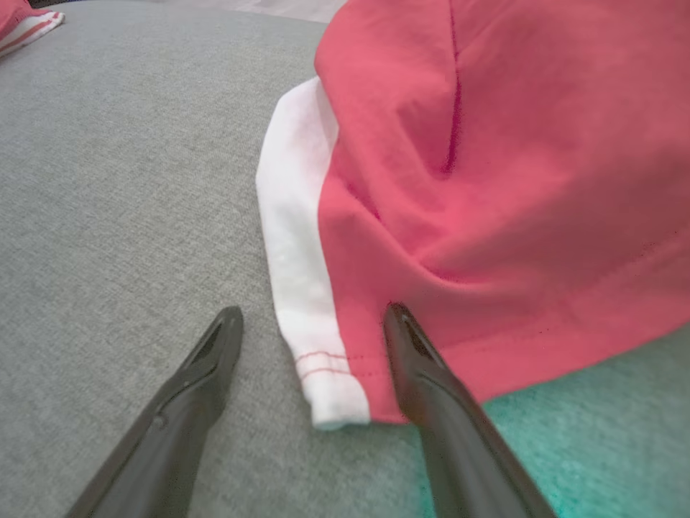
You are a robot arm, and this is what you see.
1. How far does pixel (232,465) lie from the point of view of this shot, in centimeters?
7.7cm
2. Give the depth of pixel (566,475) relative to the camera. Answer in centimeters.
7.6cm
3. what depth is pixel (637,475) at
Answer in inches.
3.0in
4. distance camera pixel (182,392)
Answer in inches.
2.8in
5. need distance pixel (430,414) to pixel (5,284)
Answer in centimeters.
14.1cm
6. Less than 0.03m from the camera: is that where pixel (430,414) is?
No
